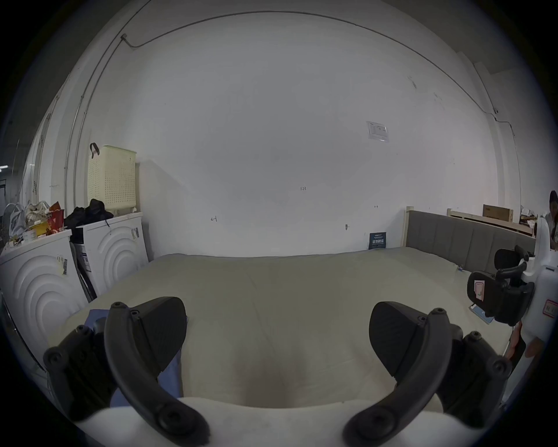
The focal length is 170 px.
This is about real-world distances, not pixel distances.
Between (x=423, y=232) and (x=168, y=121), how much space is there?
220.2cm

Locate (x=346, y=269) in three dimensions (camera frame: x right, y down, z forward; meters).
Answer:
(0.382, 0.259, 0.871)

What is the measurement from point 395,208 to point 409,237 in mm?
279

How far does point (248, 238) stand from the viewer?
117.3 centimetres

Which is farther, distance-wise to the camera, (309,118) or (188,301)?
(309,118)

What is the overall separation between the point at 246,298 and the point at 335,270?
1.701 feet

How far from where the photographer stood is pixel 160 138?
3.295 feet

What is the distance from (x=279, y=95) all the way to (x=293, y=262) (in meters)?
1.22

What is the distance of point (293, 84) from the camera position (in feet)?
3.25

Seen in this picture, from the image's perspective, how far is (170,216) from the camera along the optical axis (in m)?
1.12

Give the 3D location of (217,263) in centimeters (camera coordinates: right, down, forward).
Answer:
(-40.5, 25.6, 100.8)

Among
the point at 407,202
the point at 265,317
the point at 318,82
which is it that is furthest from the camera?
the point at 407,202

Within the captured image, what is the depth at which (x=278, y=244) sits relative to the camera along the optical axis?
1190mm

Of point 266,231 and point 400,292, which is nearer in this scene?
point 400,292

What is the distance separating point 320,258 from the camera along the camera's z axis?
1.06 metres

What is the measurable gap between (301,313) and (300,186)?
0.85 m

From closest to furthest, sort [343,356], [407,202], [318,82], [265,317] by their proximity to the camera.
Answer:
[343,356] < [265,317] < [318,82] < [407,202]

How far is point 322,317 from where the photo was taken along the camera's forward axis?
0.50 metres

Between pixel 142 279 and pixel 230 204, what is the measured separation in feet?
2.49

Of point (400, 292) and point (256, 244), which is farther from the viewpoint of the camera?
point (256, 244)

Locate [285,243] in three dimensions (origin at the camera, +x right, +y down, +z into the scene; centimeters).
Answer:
(4.3, 13.7, 119.1)

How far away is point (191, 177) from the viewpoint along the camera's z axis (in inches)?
42.64

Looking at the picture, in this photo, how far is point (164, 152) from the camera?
3.382 ft
